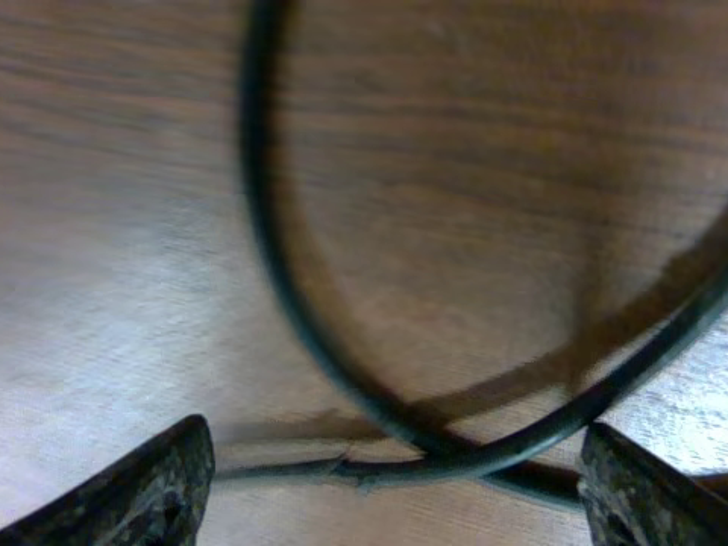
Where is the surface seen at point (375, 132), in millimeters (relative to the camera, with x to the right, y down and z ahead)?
(2, -25, 89)

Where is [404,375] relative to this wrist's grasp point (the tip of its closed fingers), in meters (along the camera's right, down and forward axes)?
(0.002, -0.011, 0.016)

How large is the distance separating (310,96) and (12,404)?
159mm

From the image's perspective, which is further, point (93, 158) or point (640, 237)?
point (93, 158)

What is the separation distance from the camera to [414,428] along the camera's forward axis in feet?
0.379

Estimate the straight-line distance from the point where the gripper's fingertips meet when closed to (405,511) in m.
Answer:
0.045

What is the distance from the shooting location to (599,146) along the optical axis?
3.01 inches

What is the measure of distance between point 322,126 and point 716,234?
0.231 ft

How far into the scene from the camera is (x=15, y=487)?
0.667ft

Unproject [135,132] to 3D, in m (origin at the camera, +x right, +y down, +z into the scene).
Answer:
(-0.049, -0.030, 0.109)

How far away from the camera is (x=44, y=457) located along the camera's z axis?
0.185 meters

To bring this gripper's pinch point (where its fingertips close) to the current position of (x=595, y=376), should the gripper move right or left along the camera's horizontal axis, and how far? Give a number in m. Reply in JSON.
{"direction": "right", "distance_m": 0.039}

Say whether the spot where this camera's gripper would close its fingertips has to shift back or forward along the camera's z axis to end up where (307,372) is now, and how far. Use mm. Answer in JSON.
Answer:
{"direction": "forward", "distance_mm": 26}

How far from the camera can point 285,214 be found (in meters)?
0.104

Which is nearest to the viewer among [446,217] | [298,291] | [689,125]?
[689,125]

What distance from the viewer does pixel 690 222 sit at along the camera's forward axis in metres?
0.076

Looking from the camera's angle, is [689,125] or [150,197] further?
[150,197]

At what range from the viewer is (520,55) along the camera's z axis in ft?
0.247

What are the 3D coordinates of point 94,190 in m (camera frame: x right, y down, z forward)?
(-0.063, -0.020, 0.121)

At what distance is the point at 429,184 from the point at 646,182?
1.43 inches

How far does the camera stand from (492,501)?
0.117m

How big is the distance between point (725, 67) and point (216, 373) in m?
0.125

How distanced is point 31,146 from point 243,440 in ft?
0.300

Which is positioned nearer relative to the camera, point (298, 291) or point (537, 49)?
point (537, 49)

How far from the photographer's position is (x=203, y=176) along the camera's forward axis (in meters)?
0.107

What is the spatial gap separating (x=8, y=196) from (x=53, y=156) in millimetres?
23

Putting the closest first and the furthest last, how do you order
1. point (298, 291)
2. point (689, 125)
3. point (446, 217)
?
point (689, 125)
point (446, 217)
point (298, 291)
